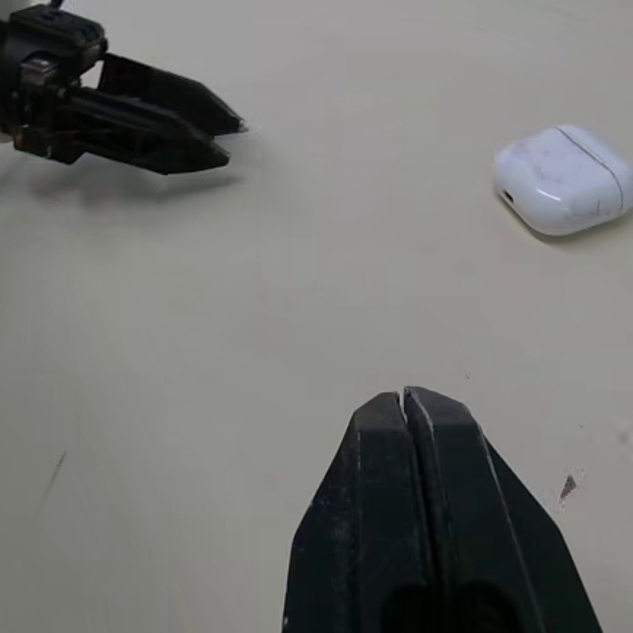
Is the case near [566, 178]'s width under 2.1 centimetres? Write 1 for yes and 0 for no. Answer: 0
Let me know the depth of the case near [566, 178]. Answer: Around 0.226 metres.
